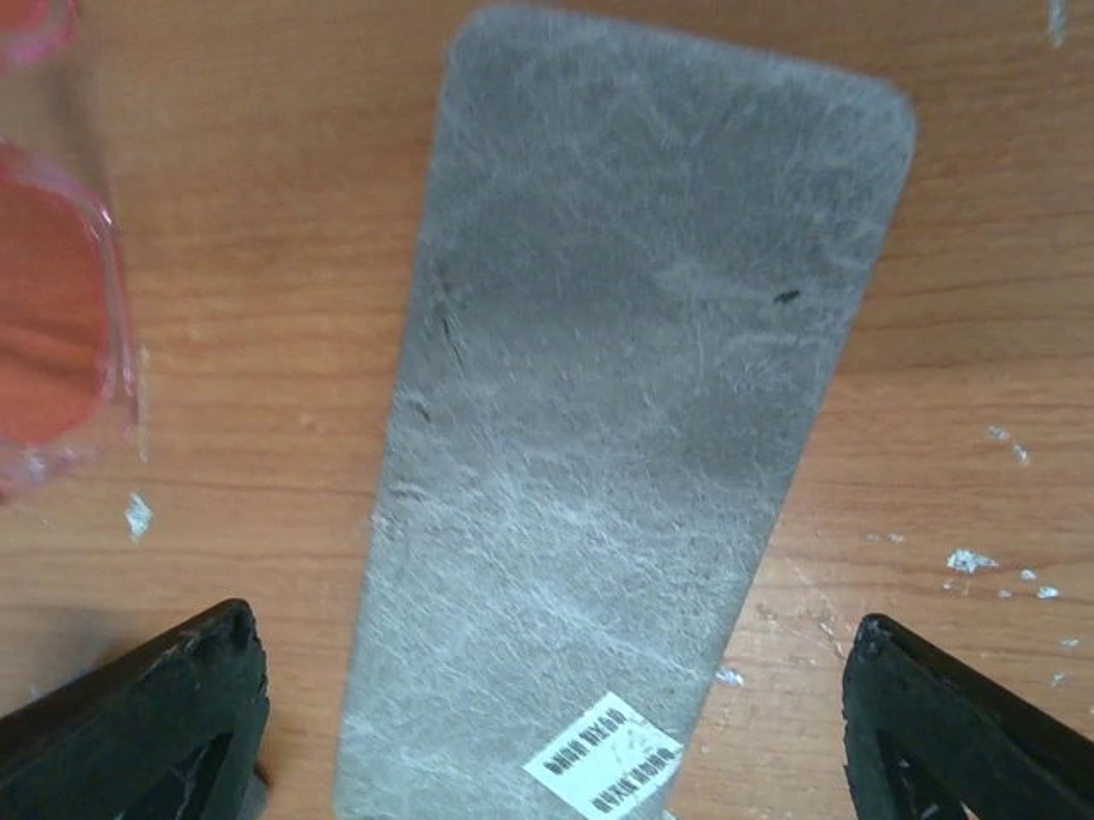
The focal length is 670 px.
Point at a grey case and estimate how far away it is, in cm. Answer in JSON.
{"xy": [658, 205], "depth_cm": 9.2}
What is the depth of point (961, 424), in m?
0.127
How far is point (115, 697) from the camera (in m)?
0.066
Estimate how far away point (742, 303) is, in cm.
9.4
